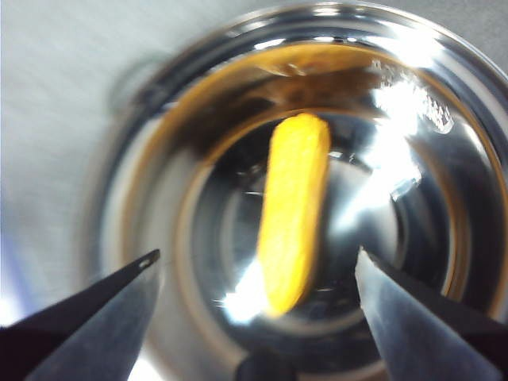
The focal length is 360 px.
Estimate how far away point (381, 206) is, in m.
0.270
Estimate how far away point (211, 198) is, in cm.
28.6
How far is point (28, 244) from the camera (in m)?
0.363
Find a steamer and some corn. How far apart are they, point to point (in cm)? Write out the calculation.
Steamer: at (468, 104), depth ≈ 18.6 cm
Corn: at (295, 206), depth ≈ 22.4 cm
Offset in the image plane ≈ 10.1 cm
Depth offset = 22.4 - 18.6 = 3.8 cm
Total distance = sqrt(offset in the image plane^2 + depth offset^2) = sqrt(10.1^2 + 3.8^2) = 10.8 cm
